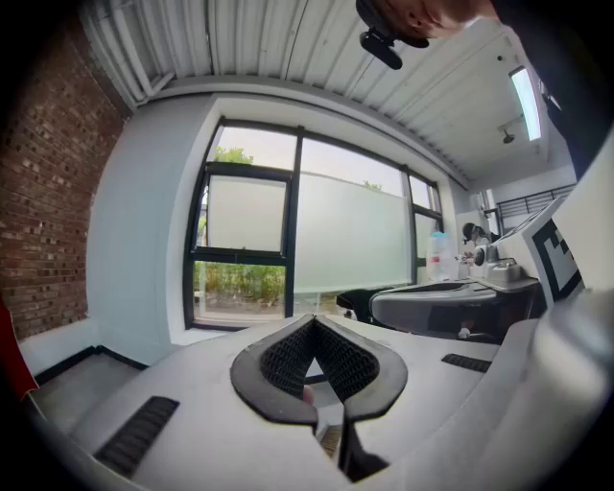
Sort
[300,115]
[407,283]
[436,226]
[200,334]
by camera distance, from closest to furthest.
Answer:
[200,334] < [300,115] < [407,283] < [436,226]

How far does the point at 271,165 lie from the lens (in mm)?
1335

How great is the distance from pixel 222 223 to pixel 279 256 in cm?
63.1

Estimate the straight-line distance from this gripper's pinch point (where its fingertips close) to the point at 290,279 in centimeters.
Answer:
116.1

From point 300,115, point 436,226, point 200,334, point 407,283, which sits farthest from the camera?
point 436,226

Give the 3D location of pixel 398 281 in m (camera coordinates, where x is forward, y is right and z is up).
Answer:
(1.661, 1.126, -0.470)

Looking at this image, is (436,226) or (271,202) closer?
(271,202)

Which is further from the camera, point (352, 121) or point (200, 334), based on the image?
point (352, 121)

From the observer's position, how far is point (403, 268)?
66.85 inches

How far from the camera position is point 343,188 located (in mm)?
1532

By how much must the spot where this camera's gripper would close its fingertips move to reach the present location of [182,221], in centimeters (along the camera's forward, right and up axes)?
(82.3, -102.3, 24.3)

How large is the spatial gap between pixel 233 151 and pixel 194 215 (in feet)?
2.51

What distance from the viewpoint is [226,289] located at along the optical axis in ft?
3.92

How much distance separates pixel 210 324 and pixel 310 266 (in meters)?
1.07

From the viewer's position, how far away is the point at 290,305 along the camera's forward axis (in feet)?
3.95

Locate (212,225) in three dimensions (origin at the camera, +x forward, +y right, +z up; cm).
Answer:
(120.7, -91.5, 17.7)

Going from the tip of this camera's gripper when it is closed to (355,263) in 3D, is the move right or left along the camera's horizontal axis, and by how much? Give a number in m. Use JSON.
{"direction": "right", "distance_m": 0.476}

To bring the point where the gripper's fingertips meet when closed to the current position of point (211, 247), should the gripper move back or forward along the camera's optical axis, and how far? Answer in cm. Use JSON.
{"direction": "forward", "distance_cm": 98.4}

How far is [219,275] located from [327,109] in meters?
1.96

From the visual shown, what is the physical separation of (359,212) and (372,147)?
914mm

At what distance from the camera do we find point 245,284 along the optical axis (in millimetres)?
1242

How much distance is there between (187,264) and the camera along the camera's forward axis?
1007mm

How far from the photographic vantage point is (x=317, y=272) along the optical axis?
1.40 metres

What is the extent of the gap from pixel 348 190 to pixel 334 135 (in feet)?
2.29

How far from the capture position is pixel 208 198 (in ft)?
3.93

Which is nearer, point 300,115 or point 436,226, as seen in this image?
point 300,115

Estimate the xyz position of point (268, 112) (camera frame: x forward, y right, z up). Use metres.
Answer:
(1.166, -0.436, 1.370)
